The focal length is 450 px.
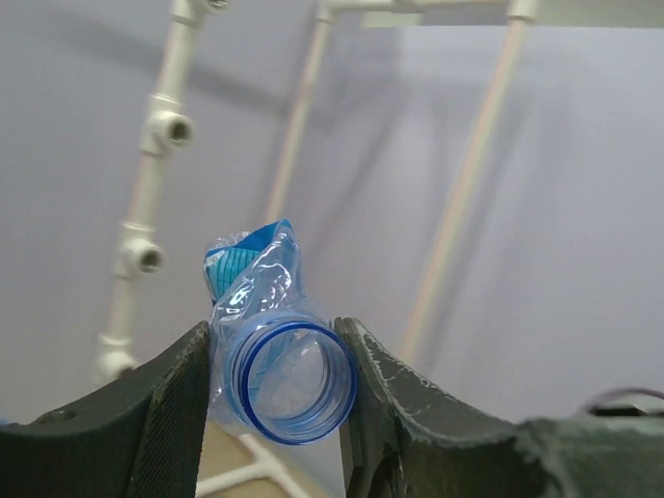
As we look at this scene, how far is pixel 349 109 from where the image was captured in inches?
37.83

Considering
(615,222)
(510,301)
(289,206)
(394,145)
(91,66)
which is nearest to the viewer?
(91,66)

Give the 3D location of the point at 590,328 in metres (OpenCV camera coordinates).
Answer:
(0.377, 0.116, 0.668)

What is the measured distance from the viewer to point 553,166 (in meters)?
0.710

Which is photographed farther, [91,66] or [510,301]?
[510,301]

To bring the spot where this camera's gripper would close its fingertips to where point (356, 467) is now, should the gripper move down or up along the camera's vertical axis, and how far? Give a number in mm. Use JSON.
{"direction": "down", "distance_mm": 30}

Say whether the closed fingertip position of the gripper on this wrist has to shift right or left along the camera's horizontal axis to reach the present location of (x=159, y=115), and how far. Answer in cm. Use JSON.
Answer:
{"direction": "left", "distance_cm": 16.7}

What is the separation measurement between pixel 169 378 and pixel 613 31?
2.634ft

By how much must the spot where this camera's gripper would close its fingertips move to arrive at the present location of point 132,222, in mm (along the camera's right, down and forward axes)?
(-216, -56, 357)

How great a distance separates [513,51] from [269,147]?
468 millimetres

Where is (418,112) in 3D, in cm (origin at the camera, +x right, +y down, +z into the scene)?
(16.3, -25.9, 85.7)

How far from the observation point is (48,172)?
592 millimetres

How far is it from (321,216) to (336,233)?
61 mm

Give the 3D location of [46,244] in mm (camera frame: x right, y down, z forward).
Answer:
(-416, -7, 620)

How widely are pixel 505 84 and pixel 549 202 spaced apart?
0.694 ft

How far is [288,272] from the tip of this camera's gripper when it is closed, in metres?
0.025

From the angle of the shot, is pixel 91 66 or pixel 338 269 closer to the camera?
pixel 91 66

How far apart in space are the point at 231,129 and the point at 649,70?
0.643 metres

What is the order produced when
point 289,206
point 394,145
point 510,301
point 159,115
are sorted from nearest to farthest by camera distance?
point 159,115 → point 510,301 → point 394,145 → point 289,206

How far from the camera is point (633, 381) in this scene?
634mm

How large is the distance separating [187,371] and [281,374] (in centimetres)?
3.3

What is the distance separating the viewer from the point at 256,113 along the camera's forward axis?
83.0 centimetres

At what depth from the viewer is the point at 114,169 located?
26.06 inches

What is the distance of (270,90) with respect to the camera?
83.5cm

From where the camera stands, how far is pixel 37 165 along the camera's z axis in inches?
22.87

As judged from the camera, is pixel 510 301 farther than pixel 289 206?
No

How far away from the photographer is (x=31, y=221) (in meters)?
0.596
